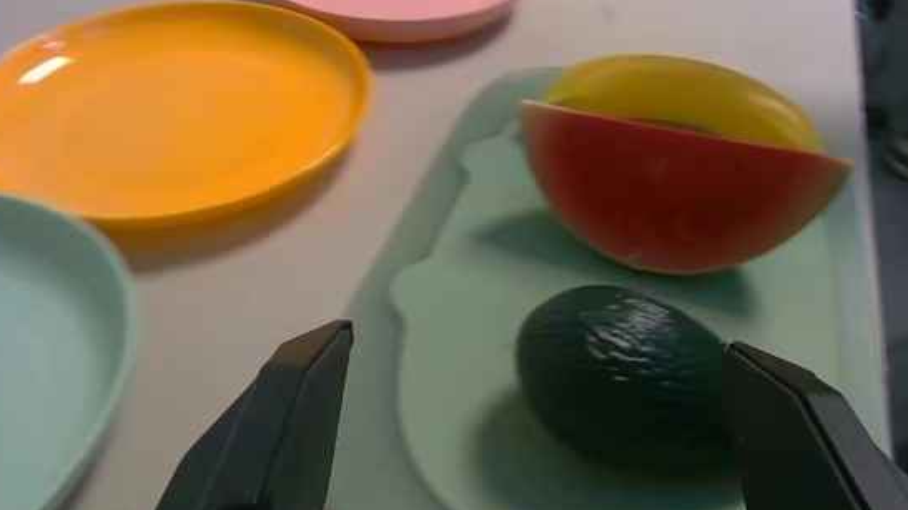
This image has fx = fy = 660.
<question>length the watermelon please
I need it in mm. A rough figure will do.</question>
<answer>I'd guess 98 mm.</answer>
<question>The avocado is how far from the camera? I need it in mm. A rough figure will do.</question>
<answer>I'd estimate 176 mm.</answer>
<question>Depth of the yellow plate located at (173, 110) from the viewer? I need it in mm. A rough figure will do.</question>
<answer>Roughly 339 mm.</answer>
